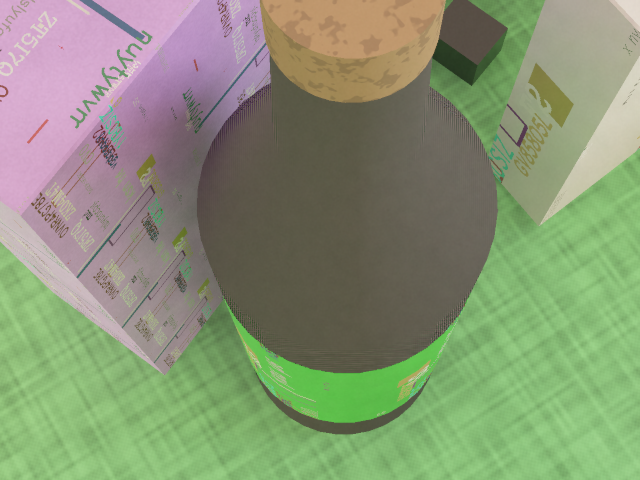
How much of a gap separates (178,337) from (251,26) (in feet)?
0.562

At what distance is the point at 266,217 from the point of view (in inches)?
9.81

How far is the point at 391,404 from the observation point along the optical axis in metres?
0.395

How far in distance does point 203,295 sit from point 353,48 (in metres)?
0.274

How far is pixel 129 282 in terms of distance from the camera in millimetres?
347

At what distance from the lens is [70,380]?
1.514ft

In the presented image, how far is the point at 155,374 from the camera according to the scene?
1.514ft

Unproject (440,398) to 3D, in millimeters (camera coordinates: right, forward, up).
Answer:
(49, 457, -64)

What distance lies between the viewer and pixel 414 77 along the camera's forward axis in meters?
0.187

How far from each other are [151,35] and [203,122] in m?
0.058

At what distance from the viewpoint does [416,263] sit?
25.6 centimetres

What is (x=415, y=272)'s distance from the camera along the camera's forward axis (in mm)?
258

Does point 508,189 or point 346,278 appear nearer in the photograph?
point 346,278

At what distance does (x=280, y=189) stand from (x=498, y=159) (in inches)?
9.51

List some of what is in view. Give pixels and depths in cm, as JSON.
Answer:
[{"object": "bottle", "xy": [347, 211], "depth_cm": 23.5}]

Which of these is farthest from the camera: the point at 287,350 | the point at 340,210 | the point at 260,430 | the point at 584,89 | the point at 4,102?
the point at 260,430

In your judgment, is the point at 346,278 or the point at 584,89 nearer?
the point at 346,278

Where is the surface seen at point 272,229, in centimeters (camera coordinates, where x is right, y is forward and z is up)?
(-1.0, 25.0, 0.2)
